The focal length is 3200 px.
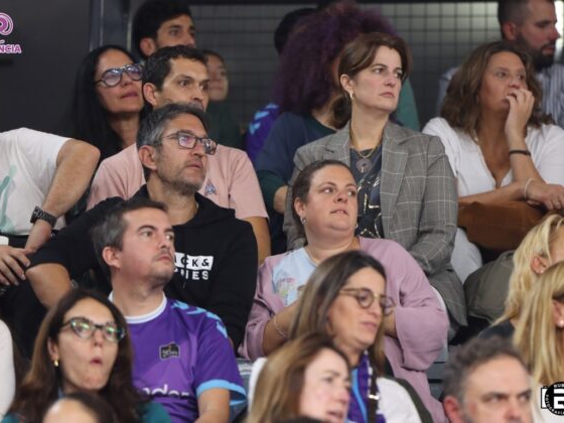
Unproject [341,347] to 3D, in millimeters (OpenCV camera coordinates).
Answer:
(203, 462, 10813)

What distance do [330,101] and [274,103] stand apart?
99 centimetres

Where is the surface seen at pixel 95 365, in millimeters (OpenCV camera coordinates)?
(-633, 520, 10827)

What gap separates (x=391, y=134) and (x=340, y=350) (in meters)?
4.48

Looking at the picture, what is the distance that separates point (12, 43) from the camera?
17.8m

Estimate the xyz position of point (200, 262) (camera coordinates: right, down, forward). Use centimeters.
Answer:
(-33, 21, 1312)

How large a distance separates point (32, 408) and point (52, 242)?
2.40 m

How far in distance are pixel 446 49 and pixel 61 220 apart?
6477 mm

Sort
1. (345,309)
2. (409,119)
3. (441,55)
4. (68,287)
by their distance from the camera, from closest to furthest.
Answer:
(345,309)
(68,287)
(409,119)
(441,55)

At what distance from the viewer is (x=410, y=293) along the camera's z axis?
41.8 feet

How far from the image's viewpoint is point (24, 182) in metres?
14.5

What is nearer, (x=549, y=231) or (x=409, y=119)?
(x=549, y=231)

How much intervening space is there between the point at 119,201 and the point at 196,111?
2.99 ft

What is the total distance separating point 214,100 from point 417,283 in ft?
20.9

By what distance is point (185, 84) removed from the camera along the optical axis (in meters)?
15.3

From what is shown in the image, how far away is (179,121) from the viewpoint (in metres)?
13.7

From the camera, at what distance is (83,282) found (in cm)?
1376

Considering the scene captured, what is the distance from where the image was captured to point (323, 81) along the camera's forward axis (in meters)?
15.8

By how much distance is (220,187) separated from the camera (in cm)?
1455

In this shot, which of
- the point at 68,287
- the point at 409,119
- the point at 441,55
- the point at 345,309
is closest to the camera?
the point at 345,309

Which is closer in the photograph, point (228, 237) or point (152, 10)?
point (228, 237)

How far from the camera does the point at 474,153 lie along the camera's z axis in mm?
15790

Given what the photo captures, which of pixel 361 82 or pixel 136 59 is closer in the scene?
pixel 361 82
